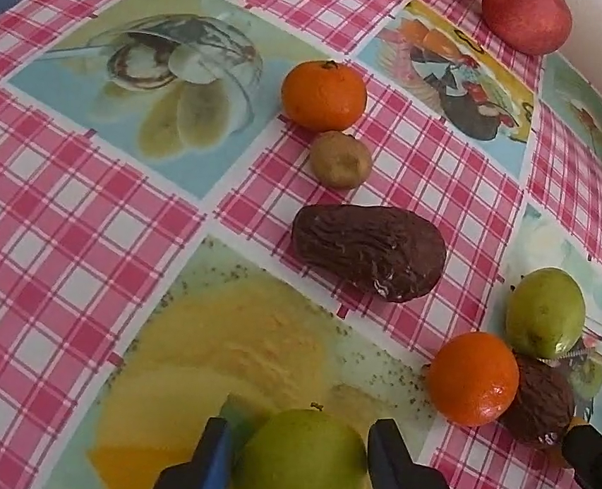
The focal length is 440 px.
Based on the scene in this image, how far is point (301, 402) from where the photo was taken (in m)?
0.144

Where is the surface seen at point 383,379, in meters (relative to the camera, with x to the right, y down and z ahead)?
(0.032, 0.051, 0.157)

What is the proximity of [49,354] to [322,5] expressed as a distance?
23.2 centimetres

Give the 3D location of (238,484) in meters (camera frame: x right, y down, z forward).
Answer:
(-0.017, 0.063, 0.102)

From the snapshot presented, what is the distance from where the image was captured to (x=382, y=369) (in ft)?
0.521

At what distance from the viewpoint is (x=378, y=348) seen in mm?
162

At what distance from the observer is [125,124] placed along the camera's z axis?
165 millimetres

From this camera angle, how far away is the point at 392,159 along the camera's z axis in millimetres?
202

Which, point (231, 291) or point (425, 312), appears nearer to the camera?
point (231, 291)

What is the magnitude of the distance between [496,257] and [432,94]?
99 mm

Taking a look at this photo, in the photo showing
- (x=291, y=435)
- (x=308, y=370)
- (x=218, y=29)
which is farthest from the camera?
(x=218, y=29)

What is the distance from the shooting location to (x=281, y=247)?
0.541ft

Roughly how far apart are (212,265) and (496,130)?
19.0 centimetres

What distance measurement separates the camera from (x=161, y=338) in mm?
137

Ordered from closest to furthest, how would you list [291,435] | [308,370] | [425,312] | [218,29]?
[291,435] < [308,370] < [425,312] < [218,29]

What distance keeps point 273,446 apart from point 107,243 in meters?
0.091

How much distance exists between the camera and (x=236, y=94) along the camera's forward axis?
0.189 meters

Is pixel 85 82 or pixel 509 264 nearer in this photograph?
pixel 85 82

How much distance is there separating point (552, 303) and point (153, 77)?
201 millimetres

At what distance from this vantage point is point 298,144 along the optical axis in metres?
0.188

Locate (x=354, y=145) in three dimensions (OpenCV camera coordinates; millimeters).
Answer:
(22, -41, 172)

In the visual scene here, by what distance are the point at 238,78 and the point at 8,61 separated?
0.114 metres

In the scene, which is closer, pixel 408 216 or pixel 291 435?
pixel 291 435
